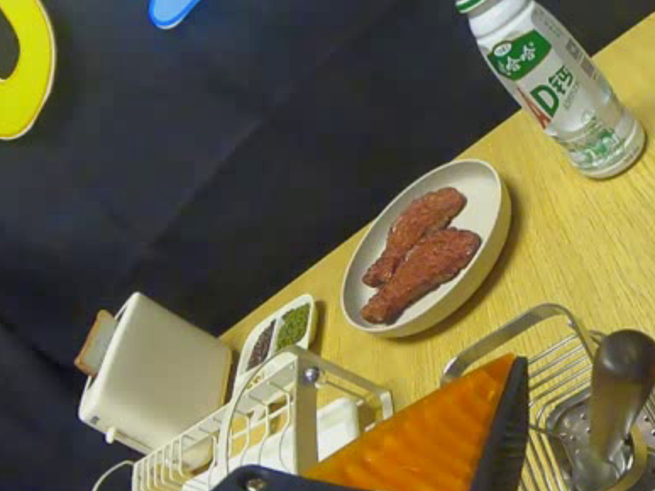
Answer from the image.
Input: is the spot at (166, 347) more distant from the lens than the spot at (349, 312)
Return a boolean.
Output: true
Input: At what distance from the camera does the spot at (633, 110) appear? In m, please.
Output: 0.411
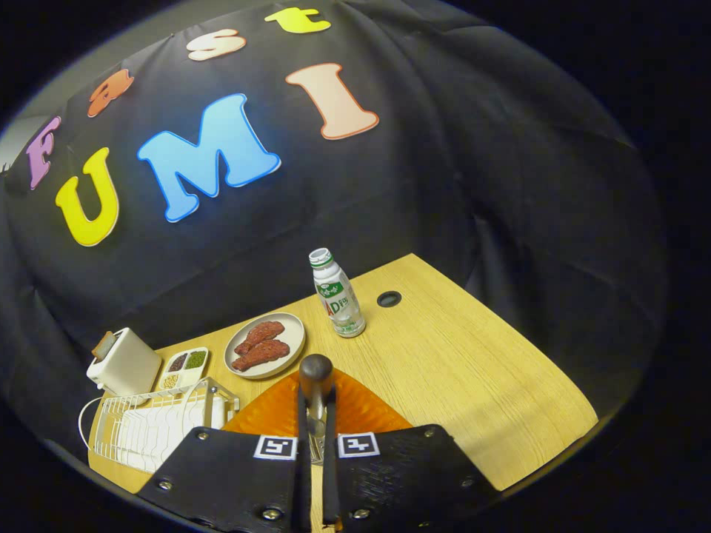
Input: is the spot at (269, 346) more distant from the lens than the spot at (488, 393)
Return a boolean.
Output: true
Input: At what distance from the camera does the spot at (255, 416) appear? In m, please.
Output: 0.080
